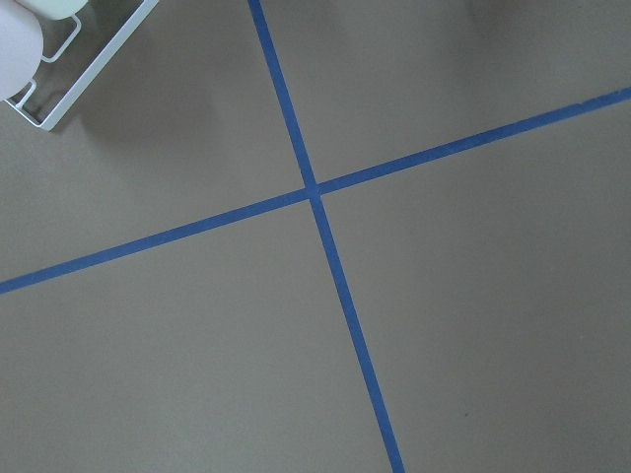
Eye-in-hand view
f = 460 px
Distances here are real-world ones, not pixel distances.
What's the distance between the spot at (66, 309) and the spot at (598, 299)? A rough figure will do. 45 centimetres
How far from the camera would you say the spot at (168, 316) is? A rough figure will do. 39 centimetres
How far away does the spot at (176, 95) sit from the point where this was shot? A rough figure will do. 39 centimetres
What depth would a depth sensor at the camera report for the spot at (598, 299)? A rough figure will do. 38 centimetres
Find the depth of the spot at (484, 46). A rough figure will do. 38 centimetres
